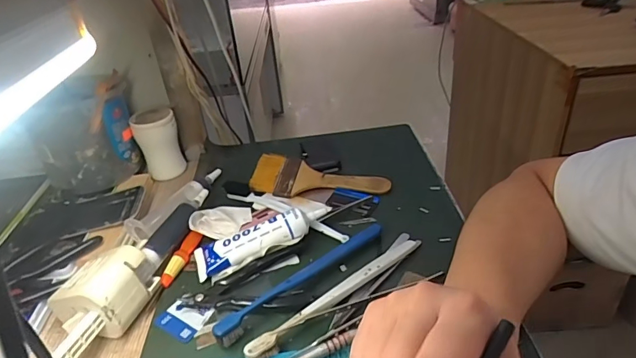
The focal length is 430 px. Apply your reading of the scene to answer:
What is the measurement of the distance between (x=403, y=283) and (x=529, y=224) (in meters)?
0.115

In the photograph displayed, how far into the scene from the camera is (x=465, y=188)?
110.5cm

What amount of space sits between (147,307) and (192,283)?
1.73 inches

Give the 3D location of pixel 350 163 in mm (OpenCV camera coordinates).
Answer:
(42, -20, 559)

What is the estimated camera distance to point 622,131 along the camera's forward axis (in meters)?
0.737

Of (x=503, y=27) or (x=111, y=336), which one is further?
(x=503, y=27)

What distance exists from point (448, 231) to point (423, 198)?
6.0 cm

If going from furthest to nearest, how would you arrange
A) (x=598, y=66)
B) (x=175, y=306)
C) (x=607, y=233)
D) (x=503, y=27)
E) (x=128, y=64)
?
(x=503, y=27), (x=598, y=66), (x=128, y=64), (x=175, y=306), (x=607, y=233)

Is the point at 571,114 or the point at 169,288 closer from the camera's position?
the point at 169,288

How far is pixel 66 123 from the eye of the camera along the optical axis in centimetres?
48.7

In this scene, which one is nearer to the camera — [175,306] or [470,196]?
[175,306]

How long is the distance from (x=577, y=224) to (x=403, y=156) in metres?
0.234

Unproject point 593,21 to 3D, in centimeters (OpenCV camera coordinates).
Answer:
(57.7, -33.1, 91.2)

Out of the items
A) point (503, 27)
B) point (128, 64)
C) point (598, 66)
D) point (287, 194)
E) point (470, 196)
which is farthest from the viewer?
point (470, 196)

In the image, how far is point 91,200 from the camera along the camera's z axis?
524 millimetres

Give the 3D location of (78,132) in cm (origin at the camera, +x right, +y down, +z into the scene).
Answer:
(-27.3, -5.3, 49.6)

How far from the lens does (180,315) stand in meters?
0.379

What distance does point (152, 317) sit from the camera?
1.261 feet

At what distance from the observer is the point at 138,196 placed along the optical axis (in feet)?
1.629

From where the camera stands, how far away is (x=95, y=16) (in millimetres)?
510

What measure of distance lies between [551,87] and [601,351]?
833 millimetres

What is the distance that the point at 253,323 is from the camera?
0.370 meters

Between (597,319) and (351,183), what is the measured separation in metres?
1.049
